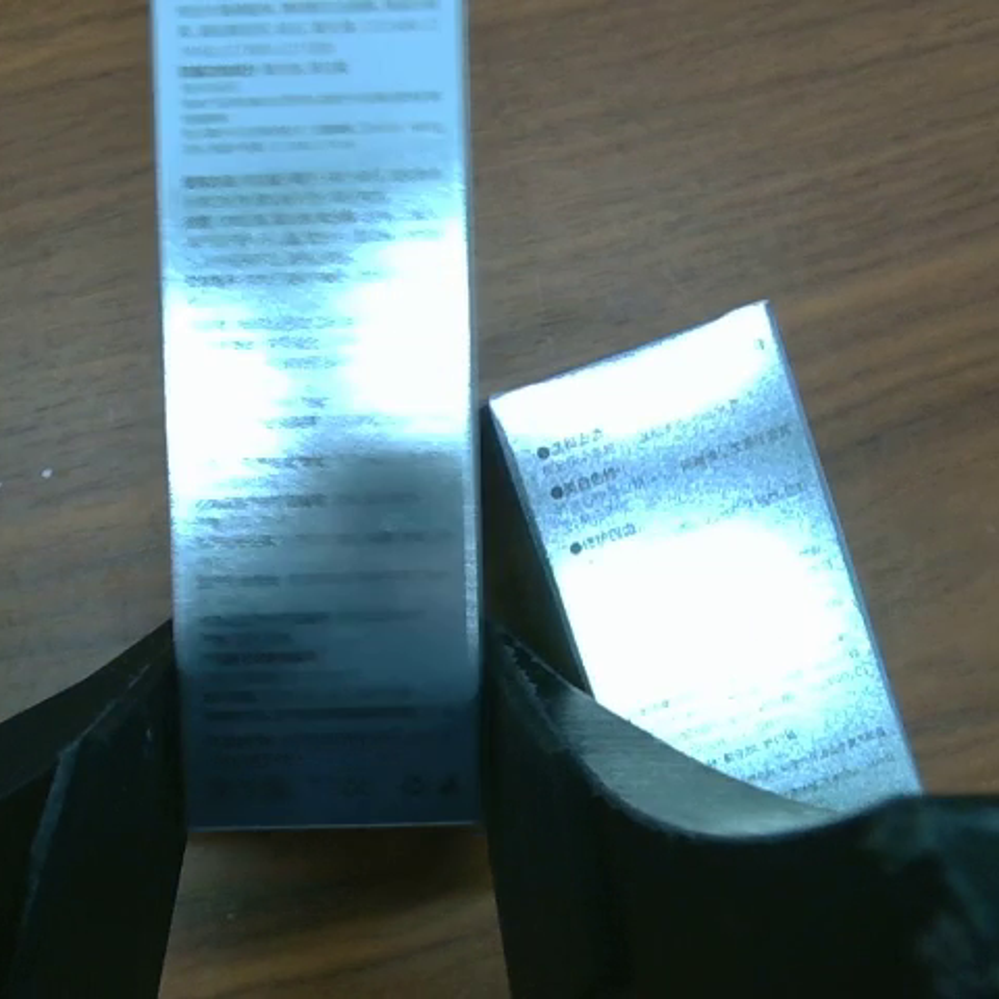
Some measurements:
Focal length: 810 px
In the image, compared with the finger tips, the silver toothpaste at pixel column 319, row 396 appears higher.
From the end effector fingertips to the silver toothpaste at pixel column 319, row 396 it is 2.0 in.
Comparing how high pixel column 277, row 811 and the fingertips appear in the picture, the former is lower.
